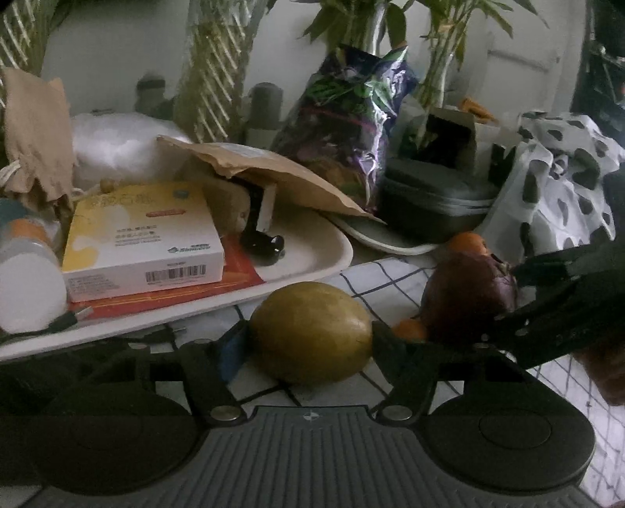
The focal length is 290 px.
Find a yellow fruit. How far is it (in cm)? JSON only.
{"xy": [310, 332], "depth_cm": 12.3}
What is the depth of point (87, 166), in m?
0.172
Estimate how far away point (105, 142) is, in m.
0.185
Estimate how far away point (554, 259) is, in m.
0.167
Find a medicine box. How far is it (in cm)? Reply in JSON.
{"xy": [144, 238], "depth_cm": 16.3}
